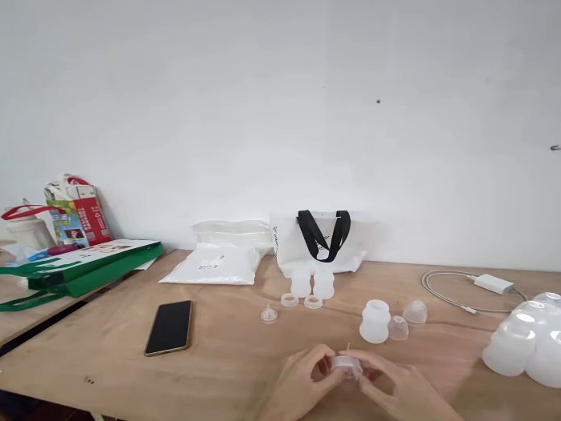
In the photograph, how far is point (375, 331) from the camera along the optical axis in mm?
462

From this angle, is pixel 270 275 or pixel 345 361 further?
pixel 270 275

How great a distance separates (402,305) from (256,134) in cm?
67.7

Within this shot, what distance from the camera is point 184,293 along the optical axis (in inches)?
26.18

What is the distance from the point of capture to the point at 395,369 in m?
0.305

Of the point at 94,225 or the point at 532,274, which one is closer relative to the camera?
the point at 532,274

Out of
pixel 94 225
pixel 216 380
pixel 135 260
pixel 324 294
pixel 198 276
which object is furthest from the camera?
pixel 94 225

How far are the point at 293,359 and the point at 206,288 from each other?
0.408 metres

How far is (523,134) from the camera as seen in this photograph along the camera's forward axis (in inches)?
24.70

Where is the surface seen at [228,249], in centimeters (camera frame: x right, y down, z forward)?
(-17.2, 17.5, 83.3)

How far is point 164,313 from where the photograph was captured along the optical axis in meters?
0.570

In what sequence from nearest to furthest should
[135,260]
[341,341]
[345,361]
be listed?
[345,361] < [341,341] < [135,260]

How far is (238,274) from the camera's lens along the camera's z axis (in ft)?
2.215

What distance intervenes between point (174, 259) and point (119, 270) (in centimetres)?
16.7

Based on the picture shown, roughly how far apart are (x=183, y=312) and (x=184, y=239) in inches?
17.43

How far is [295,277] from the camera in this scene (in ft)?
2.040

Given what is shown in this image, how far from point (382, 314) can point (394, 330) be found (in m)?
0.071

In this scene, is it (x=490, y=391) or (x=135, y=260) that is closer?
(x=490, y=391)

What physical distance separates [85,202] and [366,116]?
3.163 feet

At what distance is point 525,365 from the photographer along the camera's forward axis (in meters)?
0.375

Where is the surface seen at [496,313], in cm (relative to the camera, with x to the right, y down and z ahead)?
(47.6, 30.0, 54.4)

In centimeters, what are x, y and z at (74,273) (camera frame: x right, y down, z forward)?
(-54.7, 22.4, 65.9)

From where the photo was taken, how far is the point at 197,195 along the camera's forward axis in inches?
34.14
